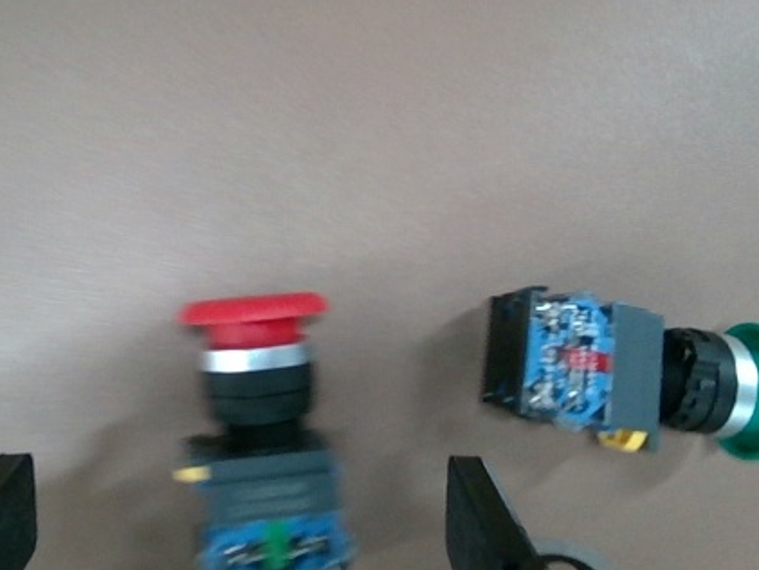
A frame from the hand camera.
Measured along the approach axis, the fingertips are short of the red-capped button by 0.8 inches.
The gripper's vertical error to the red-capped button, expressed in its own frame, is 1.2 inches up.
